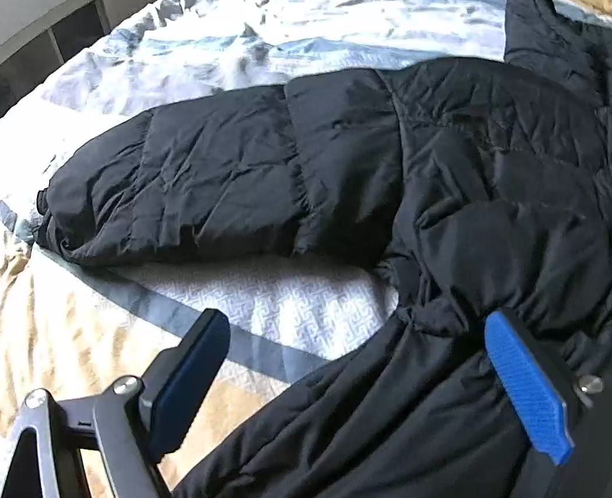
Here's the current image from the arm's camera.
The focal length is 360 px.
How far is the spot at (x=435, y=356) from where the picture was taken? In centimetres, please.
The spot at (x=435, y=356) sits about 16 cm away.
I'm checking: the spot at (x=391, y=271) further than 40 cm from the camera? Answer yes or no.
No.
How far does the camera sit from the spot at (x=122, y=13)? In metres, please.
Close to 1.14 m.
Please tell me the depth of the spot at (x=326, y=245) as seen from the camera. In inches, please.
It's roughly 9 in from the lens.
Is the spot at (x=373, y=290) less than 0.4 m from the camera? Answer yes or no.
Yes.
